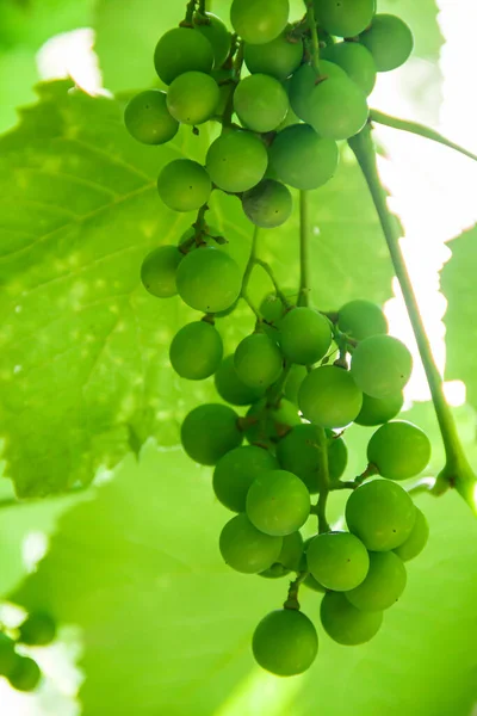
### Taking depth into account, what's the distance between point (392, 34) and the green grape at (381, 514)?
about 104 mm

### what depth is the green grape at (381, 514) at
about 240 mm

### Point (261, 4) is how far from the camera?
about 236 mm

### How far from the camera would you say point (256, 525) is?
about 239 mm

### Is point (255, 160) more distant from the camera than 200 mm? (yes/no)
yes

